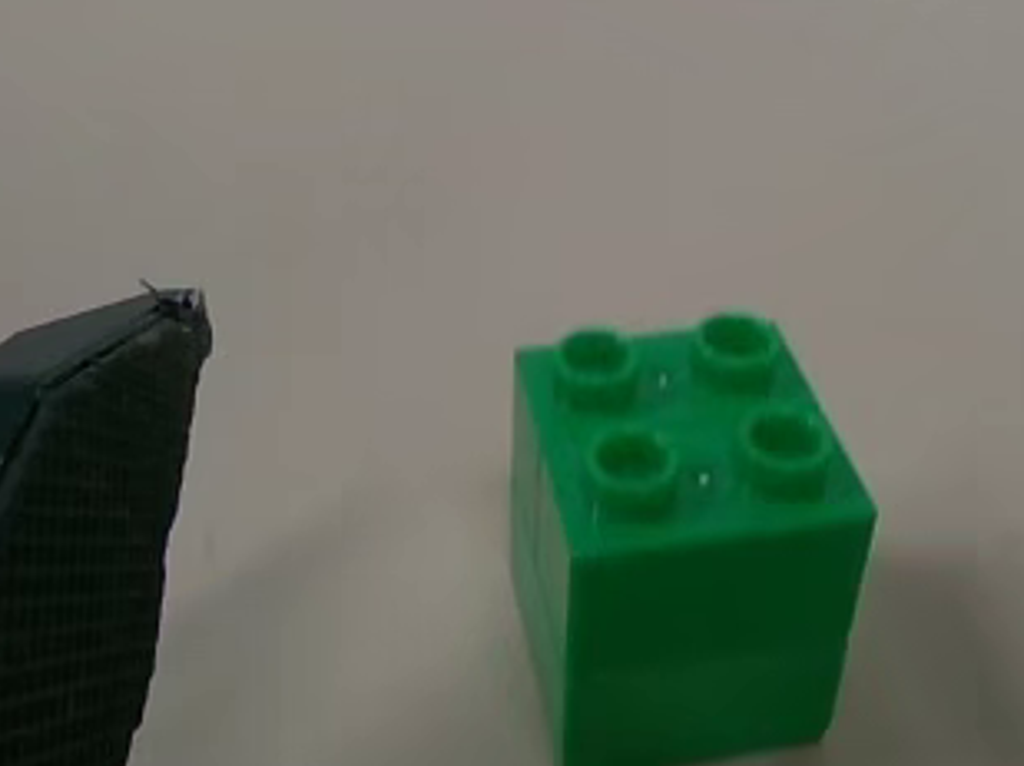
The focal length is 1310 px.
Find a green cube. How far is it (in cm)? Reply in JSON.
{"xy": [687, 548], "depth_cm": 12.9}
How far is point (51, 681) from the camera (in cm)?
7.1
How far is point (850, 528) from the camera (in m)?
0.13
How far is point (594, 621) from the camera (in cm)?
13.2
